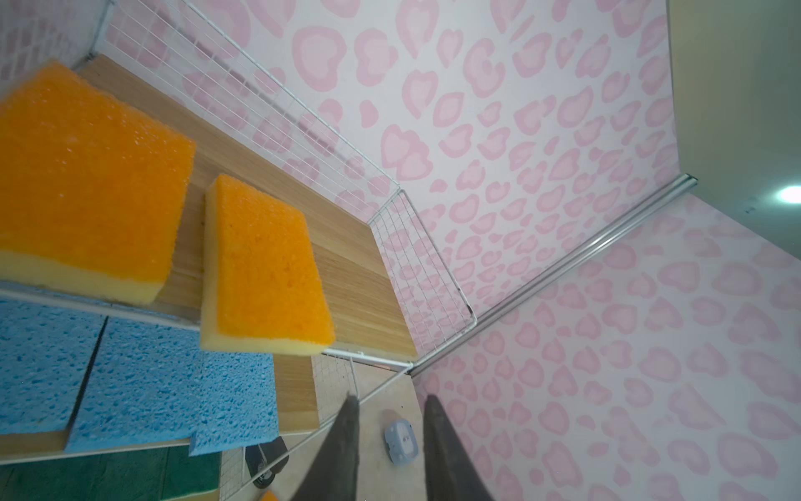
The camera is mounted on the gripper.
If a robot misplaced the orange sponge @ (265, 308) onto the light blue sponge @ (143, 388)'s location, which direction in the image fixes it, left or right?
right

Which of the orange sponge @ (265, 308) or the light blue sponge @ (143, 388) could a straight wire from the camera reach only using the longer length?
the light blue sponge

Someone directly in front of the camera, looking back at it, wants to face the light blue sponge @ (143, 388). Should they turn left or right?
right

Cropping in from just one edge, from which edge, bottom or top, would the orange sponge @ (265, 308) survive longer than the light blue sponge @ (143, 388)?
bottom

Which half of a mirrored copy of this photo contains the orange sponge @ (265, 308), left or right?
right

